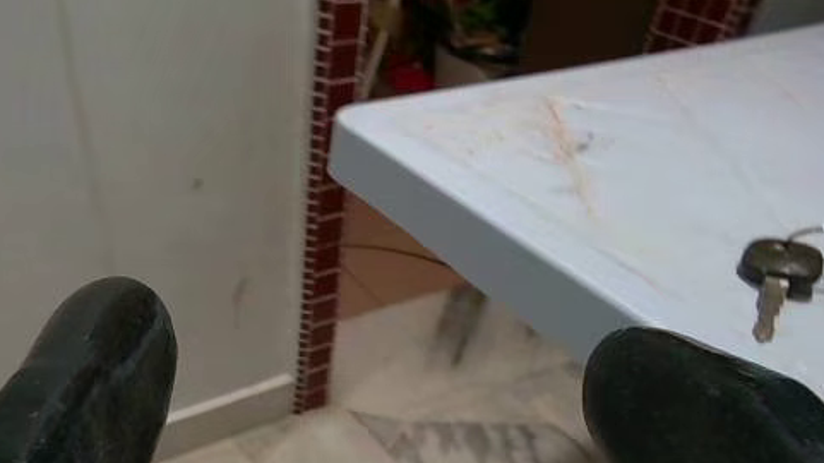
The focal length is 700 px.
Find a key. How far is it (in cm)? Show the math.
Pixel: (783, 268)
Endpoints: (744, 253), (792, 299)
Apparent span = √((792 - 744)² + (299 - 253)²) = 66 px
True span ≈ 3.0 cm
Depth = focal length · true span / apparent span = 700 · 3.0 / 66 = 31.8 cm
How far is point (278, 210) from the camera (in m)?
0.957
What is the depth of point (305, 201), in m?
0.958
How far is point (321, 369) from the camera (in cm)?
114.7
